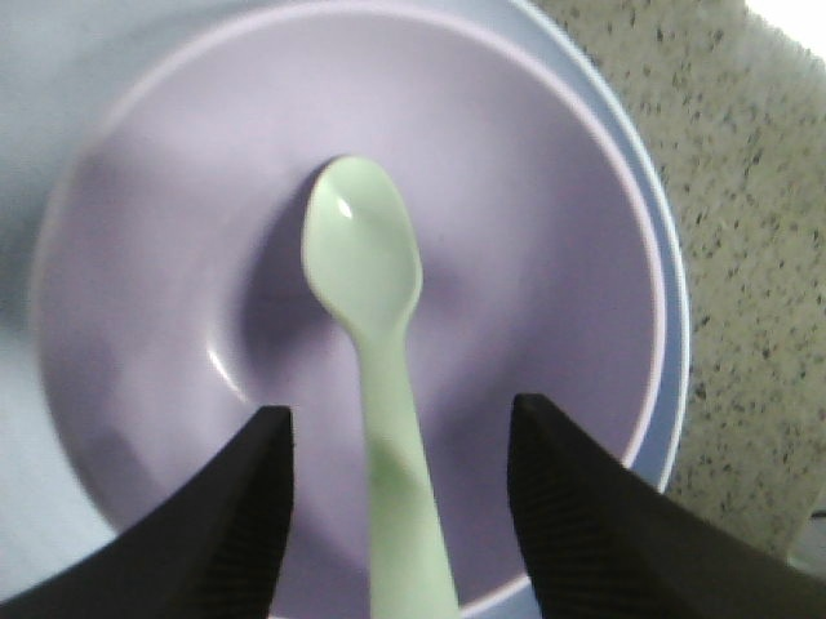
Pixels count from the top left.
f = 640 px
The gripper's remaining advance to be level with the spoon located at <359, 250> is 6.0 centimeters.
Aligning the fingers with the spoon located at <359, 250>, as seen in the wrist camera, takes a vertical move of 1.8 centimeters up.
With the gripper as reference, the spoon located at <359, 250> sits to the left.
